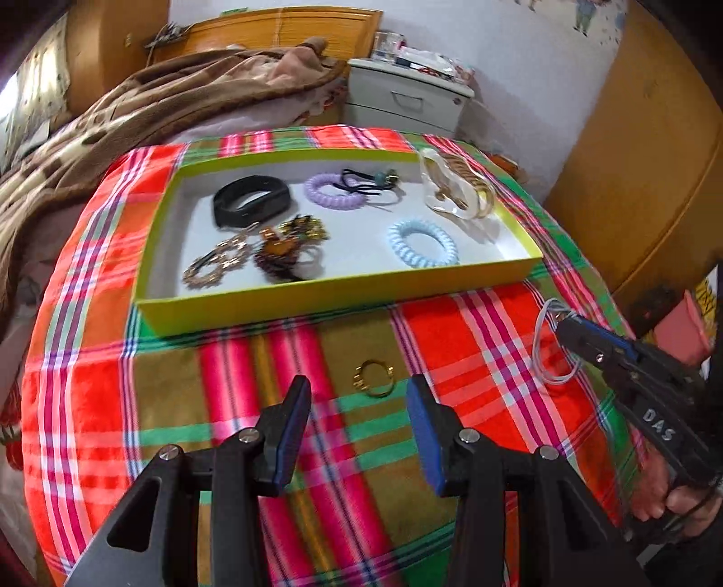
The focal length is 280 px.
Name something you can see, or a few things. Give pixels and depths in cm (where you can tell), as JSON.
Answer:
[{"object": "blue coil", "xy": [422, 242], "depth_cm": 20.7}, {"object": "wooden wardrobe", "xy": [633, 158]}, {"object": "grey hair tie", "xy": [545, 347]}, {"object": "gold ring", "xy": [372, 378]}, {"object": "yellow tray", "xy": [334, 296], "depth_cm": 14.5}]

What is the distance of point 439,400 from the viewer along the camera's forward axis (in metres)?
0.140

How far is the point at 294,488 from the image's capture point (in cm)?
10.4

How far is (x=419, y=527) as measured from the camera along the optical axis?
0.099 m

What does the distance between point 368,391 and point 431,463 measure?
0.211 feet

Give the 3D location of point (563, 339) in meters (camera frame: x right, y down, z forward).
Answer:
(0.133, 0.019, 0.143)

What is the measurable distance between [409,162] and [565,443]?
0.913ft

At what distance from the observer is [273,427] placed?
8.2 cm

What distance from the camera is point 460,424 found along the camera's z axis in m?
0.084

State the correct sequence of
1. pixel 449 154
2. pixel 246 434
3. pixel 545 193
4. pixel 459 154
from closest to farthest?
1. pixel 246 434
2. pixel 449 154
3. pixel 459 154
4. pixel 545 193

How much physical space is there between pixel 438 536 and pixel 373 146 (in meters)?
0.369

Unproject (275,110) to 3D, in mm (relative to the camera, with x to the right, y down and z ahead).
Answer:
(-185, -453, 492)

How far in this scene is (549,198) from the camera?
109.3 centimetres

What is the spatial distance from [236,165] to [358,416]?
0.216 meters

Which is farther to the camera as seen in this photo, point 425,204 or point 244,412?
point 425,204

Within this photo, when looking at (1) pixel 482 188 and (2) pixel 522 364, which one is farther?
(1) pixel 482 188

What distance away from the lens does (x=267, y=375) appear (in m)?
0.132

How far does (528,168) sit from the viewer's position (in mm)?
1051
